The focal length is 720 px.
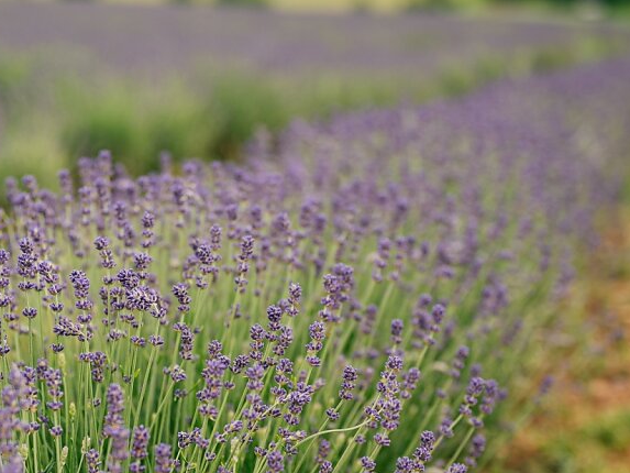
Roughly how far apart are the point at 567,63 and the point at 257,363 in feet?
42.0

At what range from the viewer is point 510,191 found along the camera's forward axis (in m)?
3.97

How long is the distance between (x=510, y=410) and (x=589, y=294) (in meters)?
1.98

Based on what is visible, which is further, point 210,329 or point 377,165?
point 377,165

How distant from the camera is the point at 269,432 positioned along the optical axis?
1.76 m

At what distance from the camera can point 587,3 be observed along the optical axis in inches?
1620

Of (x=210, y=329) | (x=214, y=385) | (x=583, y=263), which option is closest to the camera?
(x=214, y=385)

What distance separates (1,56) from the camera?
733 cm

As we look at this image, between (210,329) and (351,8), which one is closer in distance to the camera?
(210,329)

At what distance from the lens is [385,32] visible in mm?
15043

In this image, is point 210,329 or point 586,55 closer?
point 210,329

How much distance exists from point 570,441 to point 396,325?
5.77 ft

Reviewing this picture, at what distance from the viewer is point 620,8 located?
4309cm

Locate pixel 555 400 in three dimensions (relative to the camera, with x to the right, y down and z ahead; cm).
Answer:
(108, 75, 338)

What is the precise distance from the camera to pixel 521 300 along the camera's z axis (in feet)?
9.75

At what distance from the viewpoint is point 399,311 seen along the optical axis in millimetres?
2348

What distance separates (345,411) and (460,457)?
2.33ft

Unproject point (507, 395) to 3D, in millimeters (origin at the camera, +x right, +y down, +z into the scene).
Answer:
(646, 542, 2514)

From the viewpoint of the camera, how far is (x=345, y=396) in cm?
156

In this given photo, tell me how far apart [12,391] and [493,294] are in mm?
1603

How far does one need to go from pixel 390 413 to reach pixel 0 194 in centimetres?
353

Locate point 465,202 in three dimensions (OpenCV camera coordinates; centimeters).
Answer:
(64, -14, 324)

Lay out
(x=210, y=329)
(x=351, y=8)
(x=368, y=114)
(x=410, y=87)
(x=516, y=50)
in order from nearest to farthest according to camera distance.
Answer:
1. (x=210, y=329)
2. (x=368, y=114)
3. (x=410, y=87)
4. (x=516, y=50)
5. (x=351, y=8)
